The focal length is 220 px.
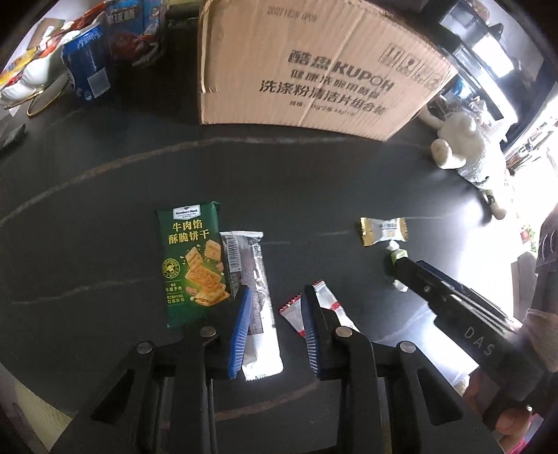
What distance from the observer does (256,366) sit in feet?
0.41

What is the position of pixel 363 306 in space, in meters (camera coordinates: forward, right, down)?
(0.172, 0.078, 0.062)

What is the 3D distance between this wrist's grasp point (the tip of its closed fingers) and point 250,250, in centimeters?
3.6

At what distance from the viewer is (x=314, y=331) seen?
0.08 m

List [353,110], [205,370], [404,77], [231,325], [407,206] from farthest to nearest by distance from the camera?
[407,206] > [353,110] > [404,77] > [231,325] > [205,370]

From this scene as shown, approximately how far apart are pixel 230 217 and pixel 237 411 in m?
0.16

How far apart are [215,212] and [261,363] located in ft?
0.37

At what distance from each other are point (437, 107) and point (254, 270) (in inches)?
22.74

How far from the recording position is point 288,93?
0.16m

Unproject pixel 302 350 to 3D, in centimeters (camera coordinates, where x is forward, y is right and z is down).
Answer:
(15.0, 2.0, 8.9)

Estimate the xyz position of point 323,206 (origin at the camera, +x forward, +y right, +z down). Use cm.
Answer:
(19.0, 4.3, -2.8)

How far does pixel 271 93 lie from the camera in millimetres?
156

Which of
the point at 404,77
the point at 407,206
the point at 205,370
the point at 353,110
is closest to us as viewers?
the point at 205,370

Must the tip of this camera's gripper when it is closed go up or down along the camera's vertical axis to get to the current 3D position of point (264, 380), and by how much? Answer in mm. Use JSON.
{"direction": "down", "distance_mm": 75}

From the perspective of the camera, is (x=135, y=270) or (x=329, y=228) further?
(x=329, y=228)

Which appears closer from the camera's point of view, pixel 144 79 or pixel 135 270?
pixel 135 270

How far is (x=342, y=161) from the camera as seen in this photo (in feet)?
0.69

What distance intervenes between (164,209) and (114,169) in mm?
82

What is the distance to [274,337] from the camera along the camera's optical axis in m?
0.14

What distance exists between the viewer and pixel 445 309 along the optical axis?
8.2 cm

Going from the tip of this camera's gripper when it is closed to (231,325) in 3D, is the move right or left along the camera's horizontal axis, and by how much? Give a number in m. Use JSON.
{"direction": "left", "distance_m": 0.019}

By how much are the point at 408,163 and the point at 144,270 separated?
331 mm

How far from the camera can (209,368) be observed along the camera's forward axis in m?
0.06

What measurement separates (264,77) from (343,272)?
17.7 centimetres

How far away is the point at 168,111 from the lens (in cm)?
18.1

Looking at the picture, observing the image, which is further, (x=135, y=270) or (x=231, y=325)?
(x=135, y=270)

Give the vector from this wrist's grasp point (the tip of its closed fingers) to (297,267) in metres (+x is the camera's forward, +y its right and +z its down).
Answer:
(0.038, 0.017, -0.011)
